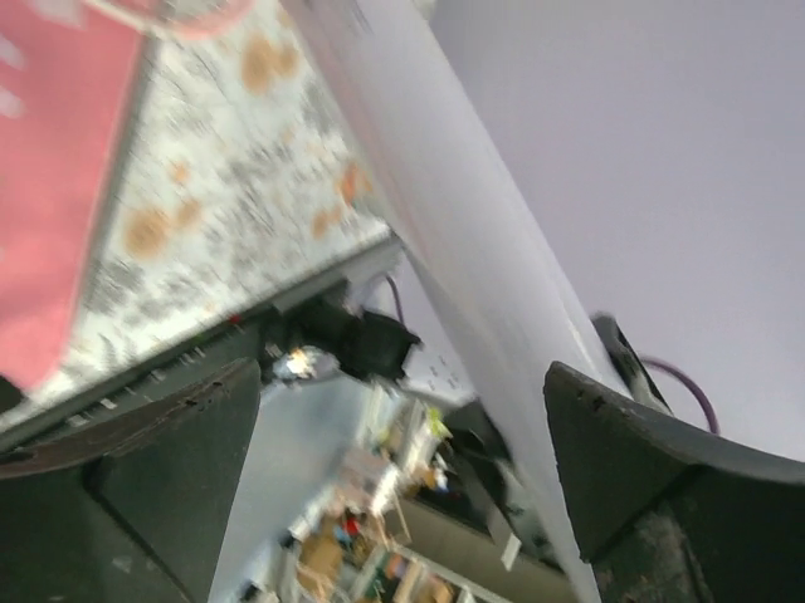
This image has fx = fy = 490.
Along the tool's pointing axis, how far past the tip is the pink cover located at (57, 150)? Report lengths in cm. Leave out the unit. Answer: 16.0
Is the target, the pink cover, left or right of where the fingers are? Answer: left
